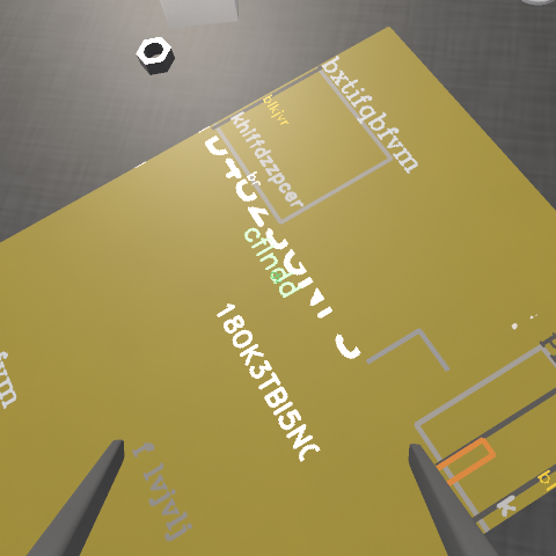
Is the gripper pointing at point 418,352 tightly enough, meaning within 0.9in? no
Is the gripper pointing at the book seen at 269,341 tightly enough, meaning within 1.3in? yes
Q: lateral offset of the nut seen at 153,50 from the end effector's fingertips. left 4.8cm
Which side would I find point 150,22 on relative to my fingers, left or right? left
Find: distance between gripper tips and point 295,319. 4.4cm
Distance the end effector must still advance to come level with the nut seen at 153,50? 11.3cm
